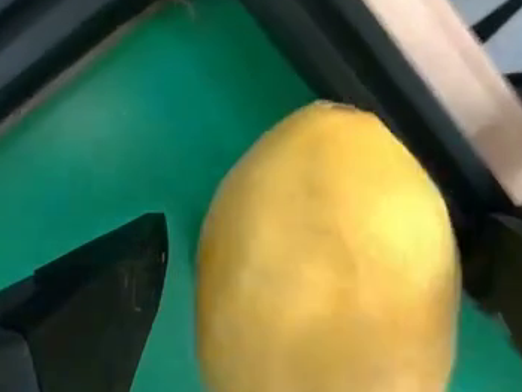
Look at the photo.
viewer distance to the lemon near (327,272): 3.4 inches
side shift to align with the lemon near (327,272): left by 0.1 inches
